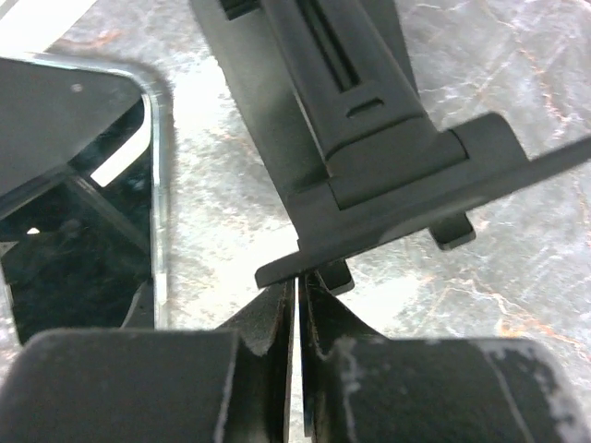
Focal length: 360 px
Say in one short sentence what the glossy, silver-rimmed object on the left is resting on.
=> The glossy, silver-rimmed object is on a grey marble-patterned surface.
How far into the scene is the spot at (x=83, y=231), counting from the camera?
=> 15.9 cm
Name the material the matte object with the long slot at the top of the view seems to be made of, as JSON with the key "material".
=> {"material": "plastic"}
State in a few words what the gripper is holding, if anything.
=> Nothing that can be clearly seen
